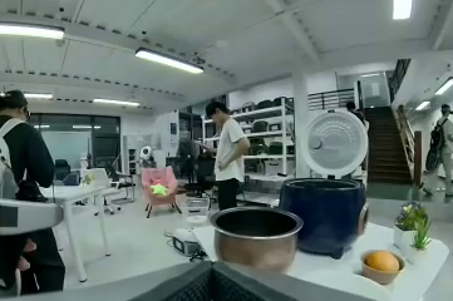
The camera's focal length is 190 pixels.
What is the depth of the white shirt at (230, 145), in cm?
184.2
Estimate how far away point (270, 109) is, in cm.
312.3
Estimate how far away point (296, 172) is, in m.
3.263
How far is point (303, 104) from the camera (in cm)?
313.4
